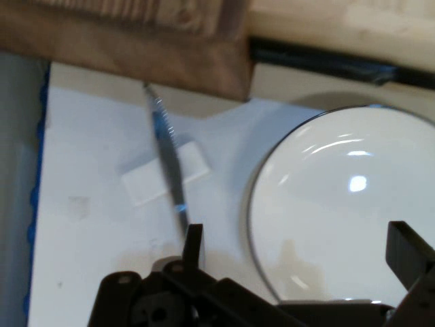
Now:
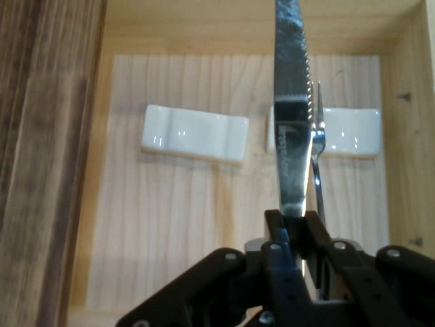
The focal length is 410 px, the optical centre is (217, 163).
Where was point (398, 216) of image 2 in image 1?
out of view
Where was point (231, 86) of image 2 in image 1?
out of view
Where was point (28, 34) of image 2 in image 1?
out of view
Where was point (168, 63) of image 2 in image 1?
out of view
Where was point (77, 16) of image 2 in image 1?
out of view
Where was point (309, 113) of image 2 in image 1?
moved
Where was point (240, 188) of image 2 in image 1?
out of view
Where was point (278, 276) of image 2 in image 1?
on the gripper
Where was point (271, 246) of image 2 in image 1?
on the gripper
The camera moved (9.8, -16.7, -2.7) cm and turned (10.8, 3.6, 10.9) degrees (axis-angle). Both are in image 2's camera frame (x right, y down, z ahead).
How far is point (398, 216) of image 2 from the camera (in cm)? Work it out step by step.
Same point in image 1: out of view, so can't triangulate
Depth ≈ 37.2 cm
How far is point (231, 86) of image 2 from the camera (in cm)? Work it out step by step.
Same point in image 1: out of view, so can't triangulate
Depth ≈ 43.4 cm
